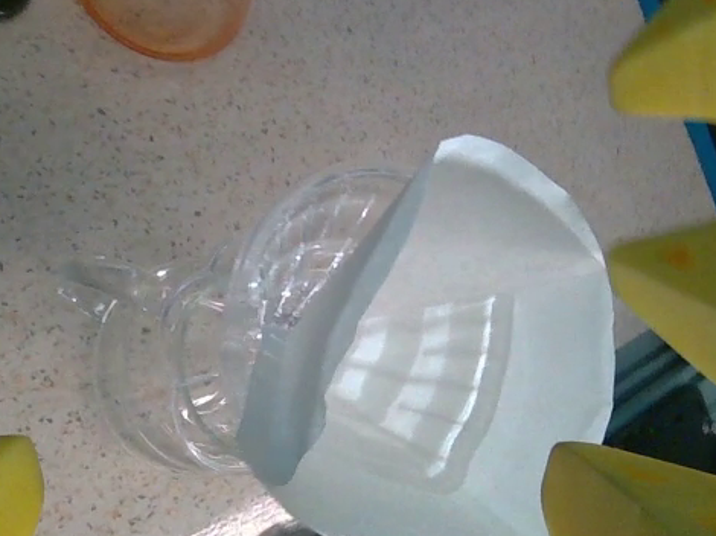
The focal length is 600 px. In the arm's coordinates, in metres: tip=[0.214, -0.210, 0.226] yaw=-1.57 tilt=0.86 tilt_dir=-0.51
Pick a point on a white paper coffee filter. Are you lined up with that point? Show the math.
White paper coffee filter: pixel (450, 361)
Spot straight below the gripper: (64, 427)
Error right in the picture ≈ 0.087 m
Error up in the picture ≈ 0.024 m
Picture right, in the arm's axes = (cos(yaw), sin(yaw)) = (cos(-1.57), sin(-1.57)) = (0.001, -1.000)
Picture up, in the arm's axes = (-sin(yaw), cos(yaw)) = (1.000, 0.001)
Move = error right × picture right + error up × picture up = 0.087 × (0.001, -1.000) + 0.024 × (1.000, 0.001) = (0.024, -0.087) m
Goal = tip + move = (0.214, -0.210) + (0.024, -0.087) = (0.238, -0.297) m
Length of the move = √(0.024² + (-0.087)²) = 0.090 m
Lined up (within 0.02 m)? 0.090 ≥ 0.02, so no
